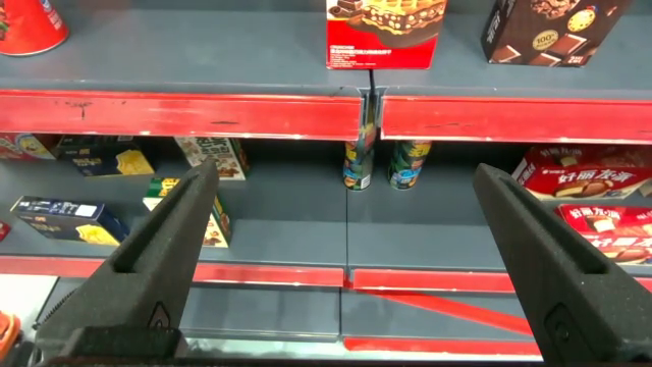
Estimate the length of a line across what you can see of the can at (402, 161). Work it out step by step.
True size ≈ 6.3 cm
Edge pixels: (391, 158), (420, 167)
Apparent size = √((420 - 391)² + (167 - 158)²) = 30 px
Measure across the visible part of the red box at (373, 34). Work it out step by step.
True size ≈ 10.3 cm
Edge pixels: (327, 34), (437, 34)
Apparent size = 437 - 327 = 110 px
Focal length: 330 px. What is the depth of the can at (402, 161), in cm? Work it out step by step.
Distance from the camera = focal length · true size / apparent size = 330 · 6.3 / 30 = 69.3 cm
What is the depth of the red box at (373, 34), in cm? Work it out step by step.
Distance from the camera = focal length · true size / apparent size = 330 · 10.3 / 110 = 30.9 cm
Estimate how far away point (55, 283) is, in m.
1.091
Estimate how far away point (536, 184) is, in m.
0.688
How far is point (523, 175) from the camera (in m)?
0.707
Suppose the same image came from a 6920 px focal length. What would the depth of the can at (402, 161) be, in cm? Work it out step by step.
Distance from the camera = focal length · true size / apparent size = 6920 · 6.3 / 30 = 1453.2 cm
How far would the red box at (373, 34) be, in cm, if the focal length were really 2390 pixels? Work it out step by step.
Distance from the camera = focal length · true size / apparent size = 2390 · 10.3 / 110 = 223.8 cm
